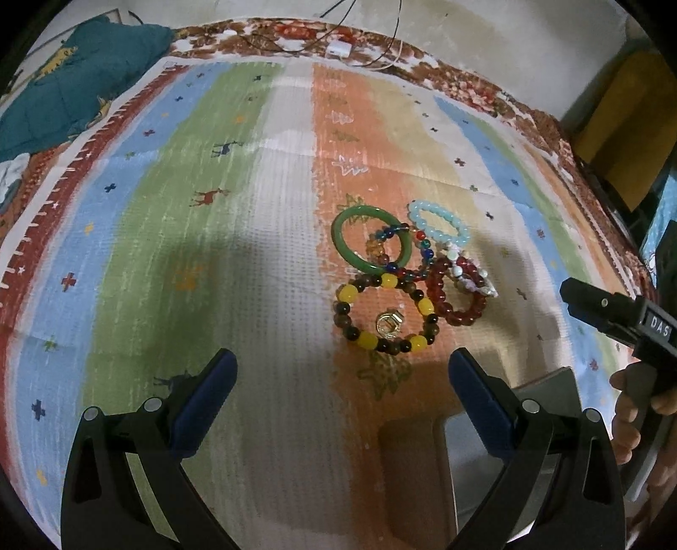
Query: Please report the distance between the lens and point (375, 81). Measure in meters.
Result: 0.466
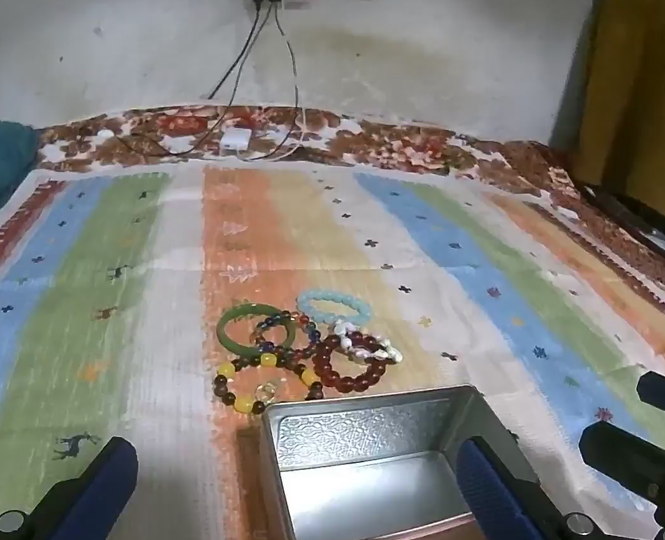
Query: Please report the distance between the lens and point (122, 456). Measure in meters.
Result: 0.086
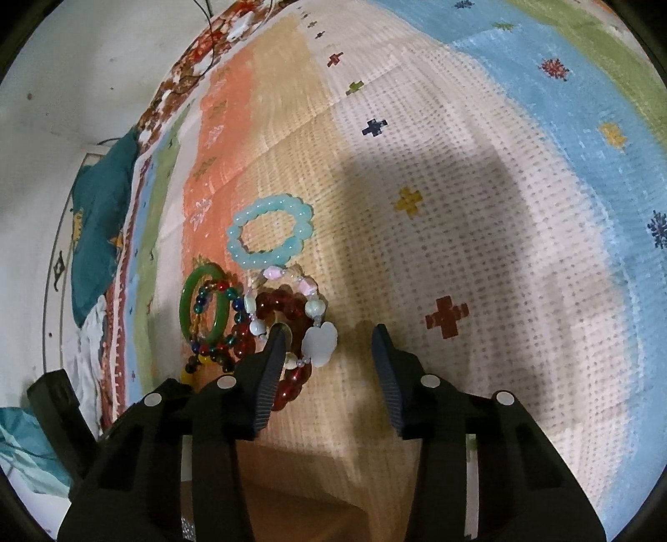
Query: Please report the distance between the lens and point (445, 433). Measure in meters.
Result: 0.054
